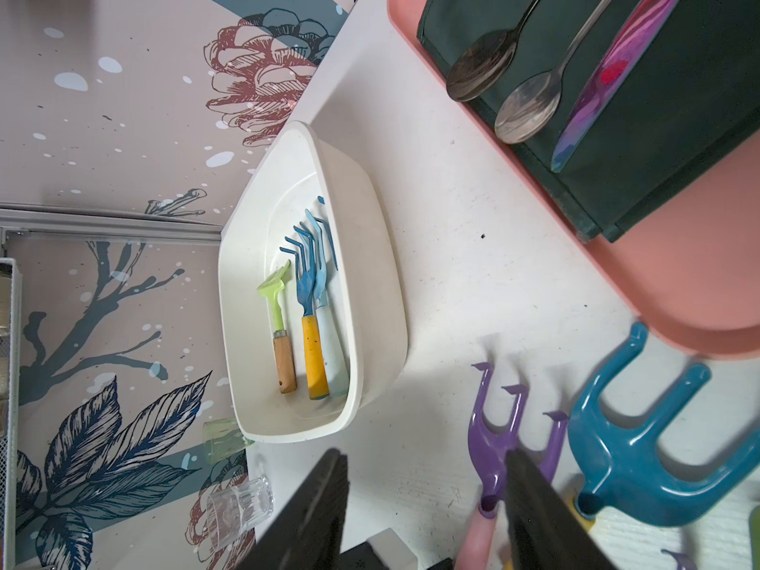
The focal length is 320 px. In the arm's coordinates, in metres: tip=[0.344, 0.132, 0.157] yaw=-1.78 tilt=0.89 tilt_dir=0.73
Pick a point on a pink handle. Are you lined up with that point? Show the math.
Pink handle: pixel (475, 549)
Spot straight below the gripper: (590, 372)
Error right in the image ≈ -0.072 m
Error up in the image ≈ -0.132 m
Image right, in the arm's axes = (cos(yaw), sin(yaw)) = (cos(-1.78), sin(-1.78)) = (-0.208, -0.978)
Image up, in the arm's axes = (-sin(yaw), cos(yaw)) = (0.978, -0.208)
Move = error right × image right + error up × image up = -0.072 × (-0.208, -0.978) + (-0.132) × (0.978, -0.208) = (-0.114, 0.098) m
Goal = tip + move = (0.344, 0.132) + (-0.114, 0.098) = (0.230, 0.230) m
Length of the move = √((-0.114)² + 0.098²) = 0.150 m
Lined up (within 0.02 m)? 0.150 ≥ 0.02, so no
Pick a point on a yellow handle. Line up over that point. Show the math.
Yellow handle: pixel (317, 383)
Spot straight below the gripper: (590, 372)
Error right in the image ≈ -0.314 m
Error up in the image ≈ -0.067 m
Image right, in the arm's axes = (cos(yaw), sin(yaw)) = (cos(-1.78), sin(-1.78)) = (-0.208, -0.978)
Image up, in the arm's axes = (-sin(yaw), cos(yaw)) = (0.978, -0.208)
Move = error right × image right + error up × image up = -0.314 × (-0.208, -0.978) + (-0.067) × (0.978, -0.208) = (0.000, 0.321) m
Goal = tip + move = (0.344, 0.132) + (0.000, 0.321) = (0.344, 0.453) m
Length of the move = √(0.000² + 0.321²) = 0.321 m
Lined up before moving (within 0.02 m)? 0.321 ≥ 0.02, so no
